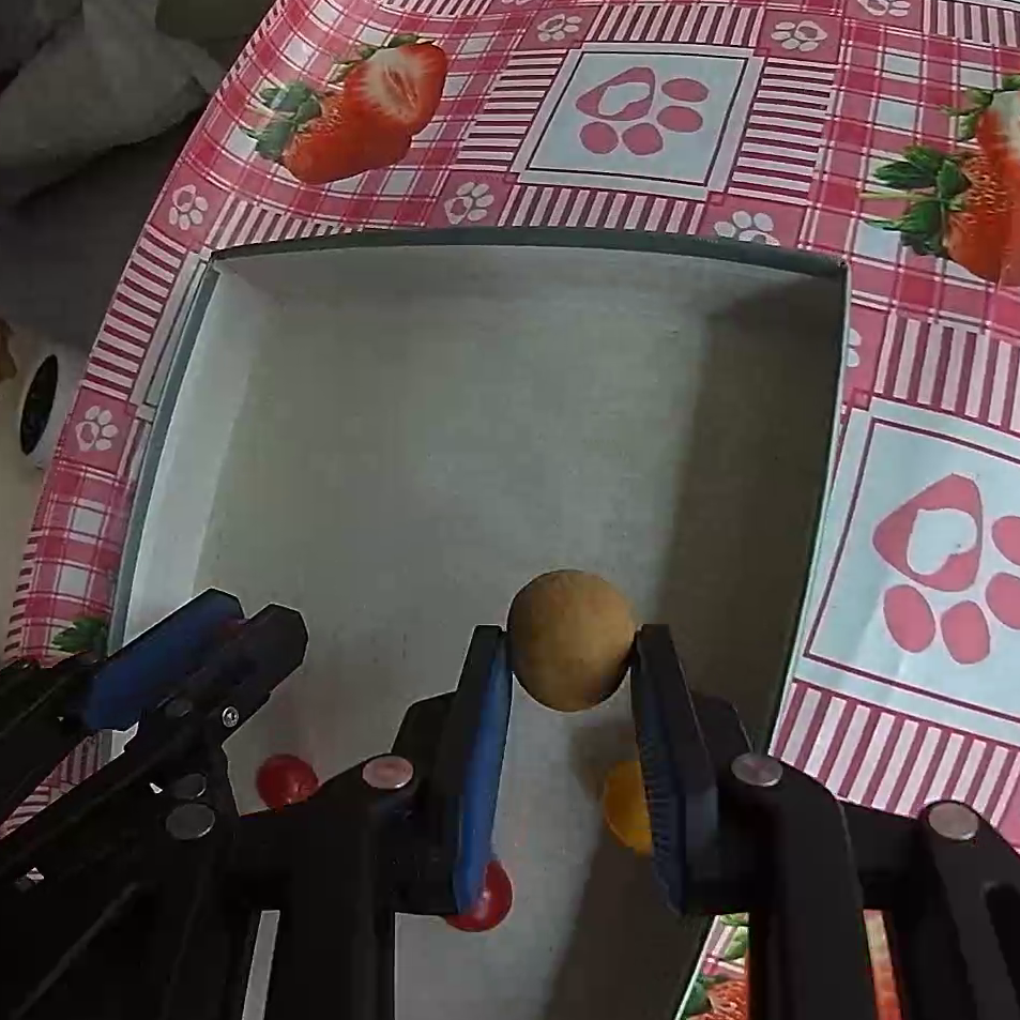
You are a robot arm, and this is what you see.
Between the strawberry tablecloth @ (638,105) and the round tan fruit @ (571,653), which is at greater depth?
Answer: Farther: the strawberry tablecloth
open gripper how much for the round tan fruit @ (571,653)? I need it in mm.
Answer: Best guess: 22 millimetres.
